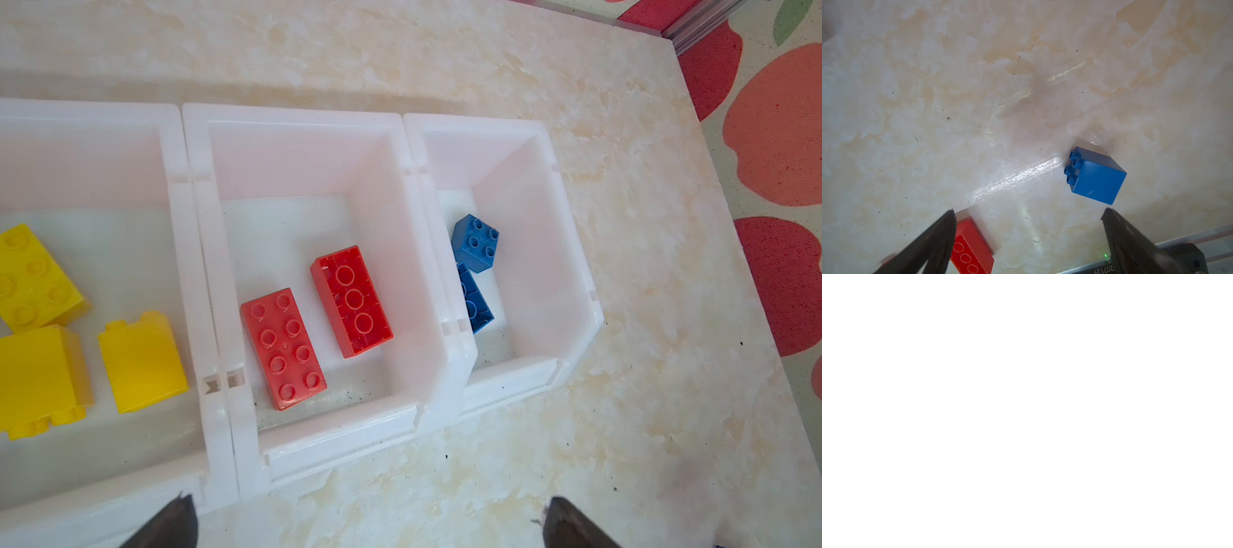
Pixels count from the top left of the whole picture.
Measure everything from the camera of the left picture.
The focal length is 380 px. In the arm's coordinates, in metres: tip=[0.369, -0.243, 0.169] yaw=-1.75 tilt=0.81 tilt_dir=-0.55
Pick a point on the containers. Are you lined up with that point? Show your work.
Containers: at (188, 144)
Spot straight below the gripper: (288, 463)
Gap right in the image ≈ -0.060 m
Gap up in the image ≈ 0.136 m
Image right, in the arm's axes = (cos(yaw), sin(yaw)) = (cos(-1.75), sin(-1.75)) = (-0.178, -0.984)
Image up, in the arm's axes = (-sin(yaw), cos(yaw)) = (0.984, -0.178)
Move = gap right × image right + gap up × image up = -0.060 × (-0.178, -0.984) + 0.136 × (0.984, -0.178) = (0.145, 0.035) m
New position = tip + move = (0.369, -0.243) + (0.145, 0.035) = (0.514, -0.208) m
Length of the move = √(0.145² + 0.035²) = 0.149 m
Lined up (within 0.02 m)? 0.149 ≥ 0.02, so no
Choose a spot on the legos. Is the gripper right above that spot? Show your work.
Legos: at (283, 348)
Spot straight below the gripper: (288, 463)
Gap right in the image ≈ -0.004 m
Gap up in the image ≈ 0.059 m
Image right, in the arm's axes = (cos(yaw), sin(yaw)) = (cos(-1.75), sin(-1.75)) = (-0.178, -0.984)
Image up, in the arm's axes = (-sin(yaw), cos(yaw)) = (0.984, -0.178)
Move = gap right × image right + gap up × image up = -0.004 × (-0.178, -0.984) + 0.059 × (0.984, -0.178) = (0.059, -0.007) m
New position = tip + move = (0.369, -0.243) + (0.059, -0.007) = (0.428, -0.250) m
Length of the move = √(0.059² + (-0.007)²) = 0.059 m
Lined up (within 0.02 m)? 0.059 ≥ 0.02, so no
